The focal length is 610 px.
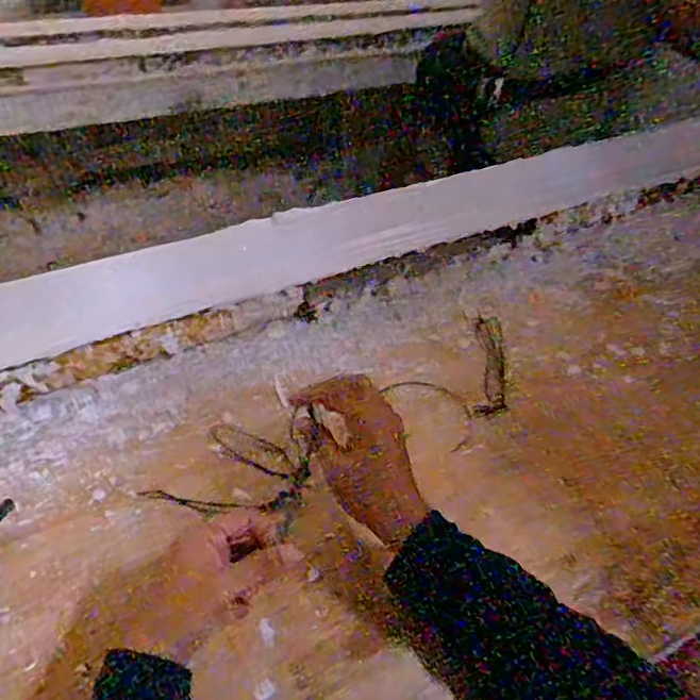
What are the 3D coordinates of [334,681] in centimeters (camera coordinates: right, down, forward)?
(-1.1, 23.0, 42.2)

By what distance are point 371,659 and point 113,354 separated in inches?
14.63

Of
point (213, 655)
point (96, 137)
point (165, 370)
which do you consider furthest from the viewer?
point (96, 137)

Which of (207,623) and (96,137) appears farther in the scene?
(96,137)

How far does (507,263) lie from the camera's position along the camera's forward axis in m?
0.79

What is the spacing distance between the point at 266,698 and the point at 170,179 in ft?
4.00

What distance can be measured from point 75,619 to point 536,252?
67.1 centimetres

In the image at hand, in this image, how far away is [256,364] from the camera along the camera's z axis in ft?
2.13

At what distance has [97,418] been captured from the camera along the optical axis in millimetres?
575

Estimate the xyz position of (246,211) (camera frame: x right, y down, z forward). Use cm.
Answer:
(-23.3, -31.1, 136.1)

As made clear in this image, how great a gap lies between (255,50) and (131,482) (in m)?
1.20

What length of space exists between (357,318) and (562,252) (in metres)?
0.32

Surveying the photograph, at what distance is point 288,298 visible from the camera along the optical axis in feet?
2.20

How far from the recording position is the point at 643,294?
2.375 ft

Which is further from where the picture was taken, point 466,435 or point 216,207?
point 216,207

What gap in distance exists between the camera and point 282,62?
1.43 meters

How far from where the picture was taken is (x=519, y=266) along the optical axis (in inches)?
31.47

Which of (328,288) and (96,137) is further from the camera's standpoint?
(96,137)

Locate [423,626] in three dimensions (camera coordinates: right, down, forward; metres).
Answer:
(0.053, 0.197, 0.433)

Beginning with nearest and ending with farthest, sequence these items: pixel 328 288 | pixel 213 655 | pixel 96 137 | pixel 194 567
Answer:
pixel 213 655 → pixel 194 567 → pixel 328 288 → pixel 96 137

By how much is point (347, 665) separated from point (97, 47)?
4.320ft

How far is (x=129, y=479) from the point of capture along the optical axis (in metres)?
0.53

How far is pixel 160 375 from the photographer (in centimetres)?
62.7
